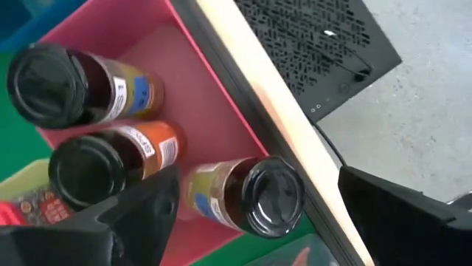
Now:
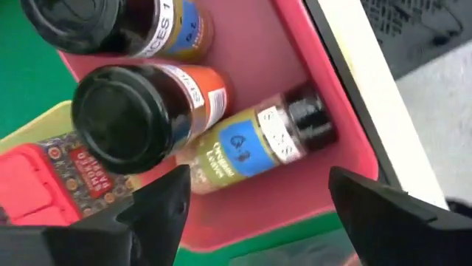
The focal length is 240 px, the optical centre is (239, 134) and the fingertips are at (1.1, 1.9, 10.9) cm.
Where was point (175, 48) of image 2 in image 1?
[132, 111]
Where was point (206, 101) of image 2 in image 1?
[157, 150]
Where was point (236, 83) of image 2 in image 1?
[186, 130]
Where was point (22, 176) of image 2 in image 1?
out of view
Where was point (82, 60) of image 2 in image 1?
[57, 133]
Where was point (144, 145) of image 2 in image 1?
[108, 189]
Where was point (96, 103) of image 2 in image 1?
[68, 164]
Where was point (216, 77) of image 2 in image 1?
[167, 129]
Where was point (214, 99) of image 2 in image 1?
[165, 147]
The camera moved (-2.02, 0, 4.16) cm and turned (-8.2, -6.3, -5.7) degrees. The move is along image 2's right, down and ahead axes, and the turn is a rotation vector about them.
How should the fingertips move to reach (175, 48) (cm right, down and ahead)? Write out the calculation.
In image 1: (132, 111)
Lens distortion: small
Without the rotation = (132, 111) rotated by (8.2, 6.3, 5.7) degrees = (164, 68)
Shift in y = 68 − 48 = 20 px
Pixels from centre = 68 − 134 = -66 px
Depth = (focal length × move down − pixels from centre × move ahead) ÷ shift = (240 × 0 − (-66) × 4.16) ÷ 20 = (0 − (-274.56)) ÷ 20 = 274.56 ÷ 20 = 13.7 cm
Right of the camera = (x − centre x) × depth ÷ focal length = (175 − 239) × 13.7 ÷ 240 = -3.7 cm
Down from the camera = (y − centre y) × depth ÷ focal length = (48 − 134) × 13.7 ÷ 240 = -4.9 cm
Offset = (right, down, depth) − fingertips = (-3.7, -4.9, 13.7) − (1.1, 1.9, 10.9) = (-4.8, -6.8, 2.8) cm
Between the fingers? no
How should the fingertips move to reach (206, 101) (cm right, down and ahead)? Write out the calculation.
In image 1: (157, 150)
Lens distortion: small
Without the rotation = (157, 150) rotated by (8.2, 6.3, 5.7) degrees = (186, 109)
Shift in x = 186 − 206 = -20 px
Pixels from centre = 186 − 239 = -53 px
Depth = (focal length × move right − pixels from centre × move ahead) ÷ shift = (240 × (-2.02) − (-53) × 4.16) ÷ (-20) = (-484.8 − (-220.48)) ÷ (-20) = -264.32 ÷ (-20) = 13.2 cm
Right of the camera = (x − centre x) × depth ÷ focal length = (206 − 239) × 13.2 ÷ 240 = -1.8 cm
Down from the camera = (y − centre y) × depth ÷ focal length = (101 − 134) × 13.2 ÷ 240 = -1.8 cm
Offset = (right, down, depth) − fingertips = (-1.8, -1.8, 13.2) − (1.1, 1.9, 10.9) = (-2.9, -3.7, 2.3) cm
Between the fingers? no
